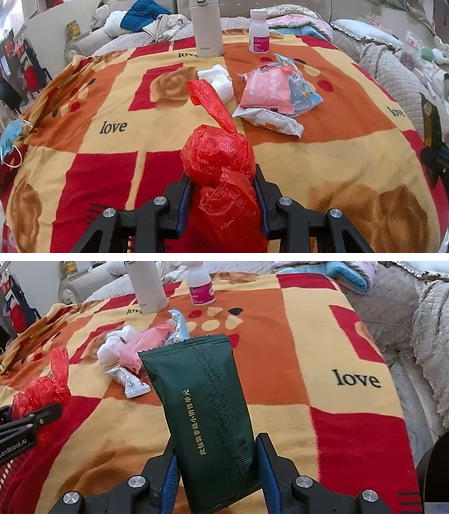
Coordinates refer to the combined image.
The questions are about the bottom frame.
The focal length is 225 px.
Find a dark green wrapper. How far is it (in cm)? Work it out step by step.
Position in the image: (204, 411)
Edges: (171, 435), (249, 412)
Size in the image = sqrt((249 - 171)^2 + (435 - 412)^2) = 81 px
Real size: about 4.0 cm
Depth = focal length * real size / size in the image = 225 * 4.0 / 81 = 11.1 cm
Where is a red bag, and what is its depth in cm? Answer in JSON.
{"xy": [45, 385], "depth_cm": 20.4}
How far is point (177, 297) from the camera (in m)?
0.511
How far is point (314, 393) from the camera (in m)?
0.204
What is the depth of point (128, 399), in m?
0.263
